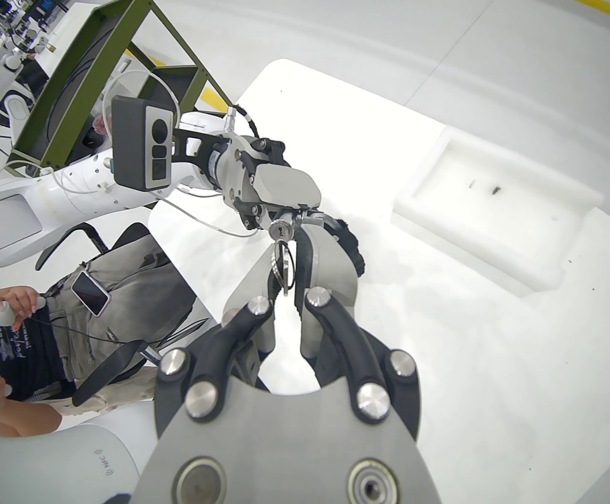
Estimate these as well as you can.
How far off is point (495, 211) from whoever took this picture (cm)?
35.6

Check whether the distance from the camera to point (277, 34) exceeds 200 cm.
No

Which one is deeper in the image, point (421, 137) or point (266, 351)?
point (421, 137)

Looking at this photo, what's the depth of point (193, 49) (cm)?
166.9

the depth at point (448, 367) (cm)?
34.6

